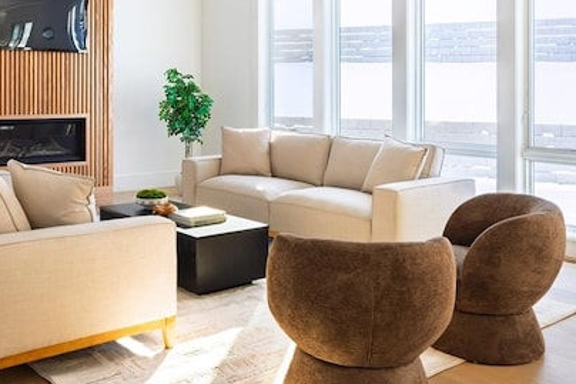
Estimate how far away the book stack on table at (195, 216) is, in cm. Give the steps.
Endpoints: (171, 219), (225, 212)
Actual size ≈ 33.7 cm
Size in the image = √((225 − 171)² + (219 − 212)²) = 54 px
Focal length ≈ 660 px
Distance = focal length × actual size ÷ size in the image = 660 × 33.7 ÷ 54 = 411.9 cm
